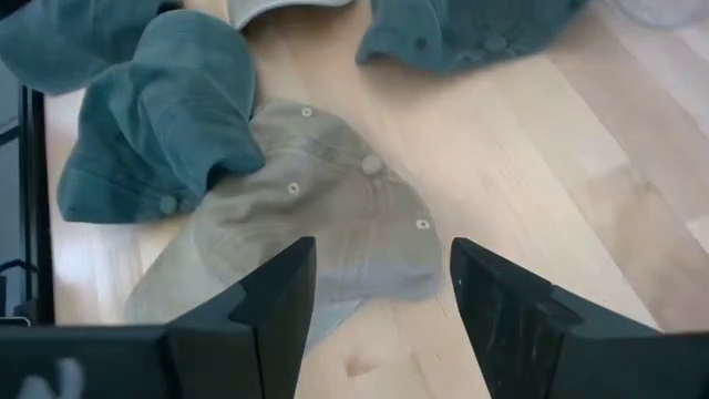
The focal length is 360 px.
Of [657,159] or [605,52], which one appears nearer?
[657,159]

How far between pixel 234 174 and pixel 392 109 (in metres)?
0.14

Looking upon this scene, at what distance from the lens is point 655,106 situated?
0.814 ft

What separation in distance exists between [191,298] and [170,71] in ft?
0.57

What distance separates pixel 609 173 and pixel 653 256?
58 millimetres

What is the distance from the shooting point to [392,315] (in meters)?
0.25

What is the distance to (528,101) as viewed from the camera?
0.27 metres

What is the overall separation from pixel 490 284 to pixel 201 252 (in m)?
0.20

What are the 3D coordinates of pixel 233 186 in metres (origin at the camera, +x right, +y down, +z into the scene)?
(-0.084, -0.009, 0.250)

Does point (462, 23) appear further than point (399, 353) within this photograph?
Yes

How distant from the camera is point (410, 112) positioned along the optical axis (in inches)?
11.54

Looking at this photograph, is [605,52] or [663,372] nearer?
[663,372]

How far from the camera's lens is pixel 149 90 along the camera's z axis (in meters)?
0.27

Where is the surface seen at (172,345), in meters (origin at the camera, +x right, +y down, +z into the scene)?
(-0.018, 0.014, 0.035)

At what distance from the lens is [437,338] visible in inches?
9.27

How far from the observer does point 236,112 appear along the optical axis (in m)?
0.28

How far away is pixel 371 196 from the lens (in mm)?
260

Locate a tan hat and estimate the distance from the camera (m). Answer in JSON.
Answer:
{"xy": [331, 222], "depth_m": 0.244}
